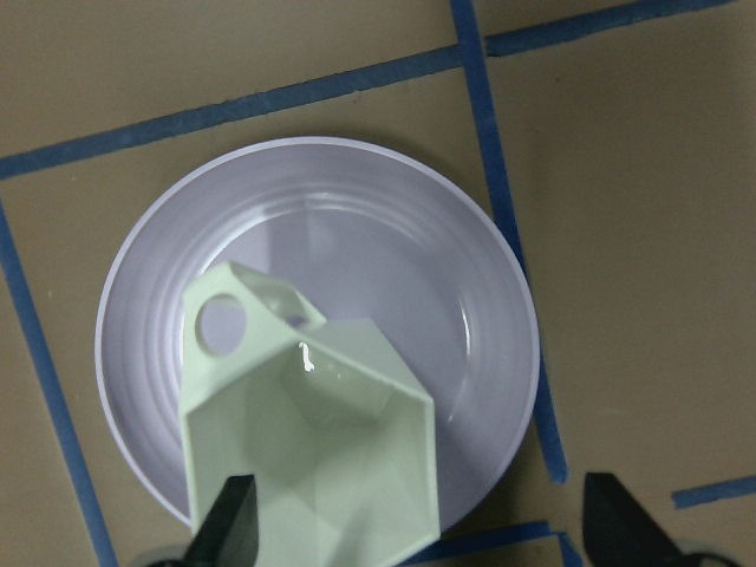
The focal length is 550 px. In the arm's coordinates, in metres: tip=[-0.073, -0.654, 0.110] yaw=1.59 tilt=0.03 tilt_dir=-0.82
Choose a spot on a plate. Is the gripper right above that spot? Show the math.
Plate: at (376, 236)
Spot straight below the gripper: (420, 454)
Offset right in the image ~ -0.017 m
Offset up in the image ~ 0.068 m
Image right, in the arm's axes = (cos(yaw), sin(yaw)) = (cos(1.59), sin(1.59)) = (-0.019, 1.000)
Image up, in the arm's axes = (-sin(yaw), cos(yaw)) = (-1.000, -0.019)
Move = offset right * image right + offset up * image up = -0.017 * (-0.019, 1.000) + 0.068 * (-1.000, -0.019) = (-0.068, -0.018) m
Goal = tip + move = (-0.073, -0.654) + (-0.068, -0.018) = (-0.141, -0.672) m
Length of the move = sqrt((-0.068)**2 + (-0.018)**2) = 0.070 m
Lined up (within 0.02 m)? 0.070 >= 0.02, so no
